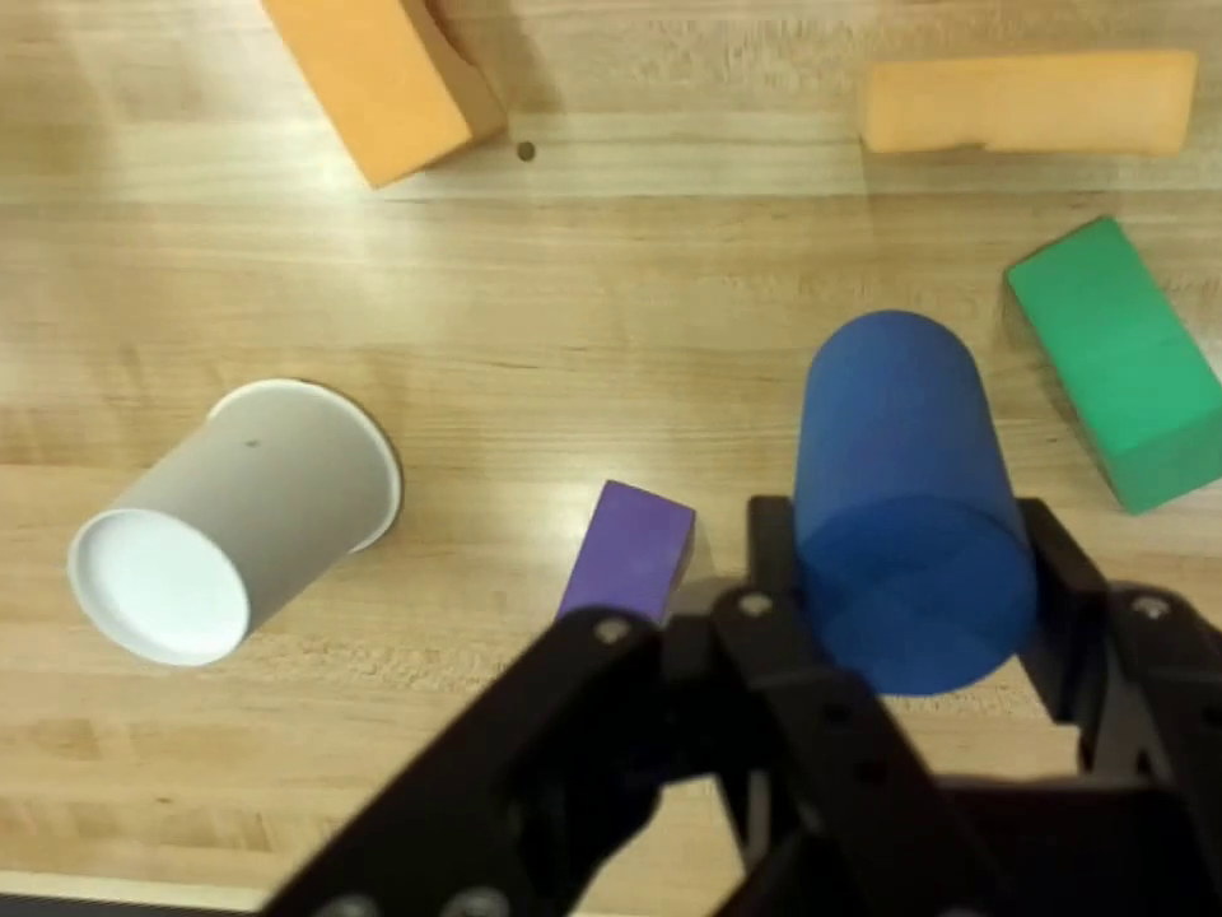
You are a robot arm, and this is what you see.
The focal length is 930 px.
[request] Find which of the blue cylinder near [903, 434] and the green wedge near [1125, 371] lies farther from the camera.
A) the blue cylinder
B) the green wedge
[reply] B
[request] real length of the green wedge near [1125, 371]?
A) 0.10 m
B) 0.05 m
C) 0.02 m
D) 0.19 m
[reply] A
